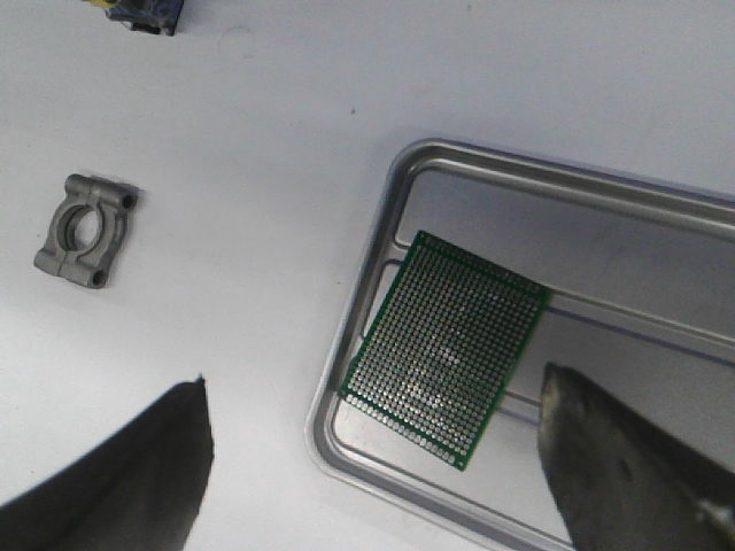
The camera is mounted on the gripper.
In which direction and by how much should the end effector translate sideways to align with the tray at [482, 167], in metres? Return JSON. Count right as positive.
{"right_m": 0.045}
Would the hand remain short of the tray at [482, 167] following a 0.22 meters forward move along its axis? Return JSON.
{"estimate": false}
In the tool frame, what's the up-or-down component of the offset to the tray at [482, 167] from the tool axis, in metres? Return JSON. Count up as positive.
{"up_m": 0.028}
